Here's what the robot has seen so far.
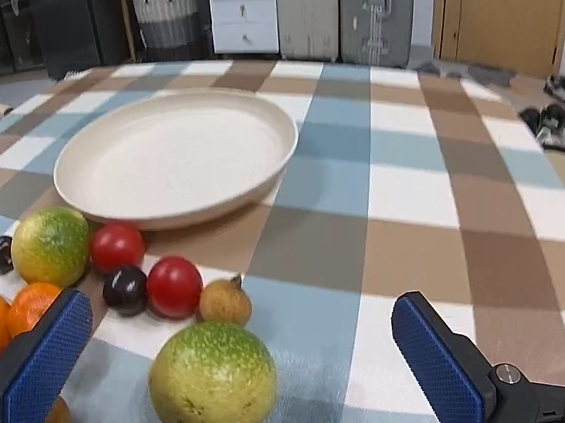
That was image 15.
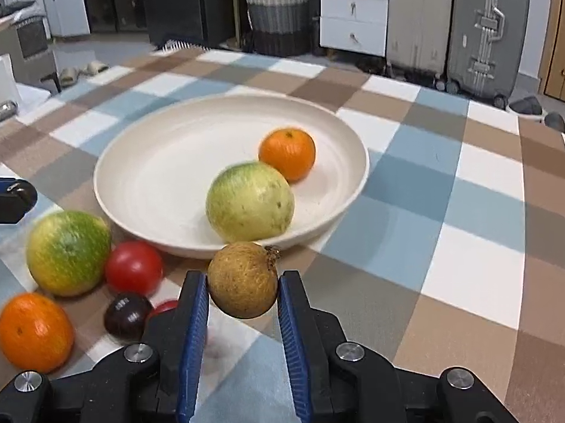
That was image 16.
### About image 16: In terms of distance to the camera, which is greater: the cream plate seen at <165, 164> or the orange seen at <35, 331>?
the cream plate

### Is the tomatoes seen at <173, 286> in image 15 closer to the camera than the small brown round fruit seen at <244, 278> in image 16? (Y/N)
N

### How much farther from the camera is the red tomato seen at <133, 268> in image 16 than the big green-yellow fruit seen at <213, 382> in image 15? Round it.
3 in

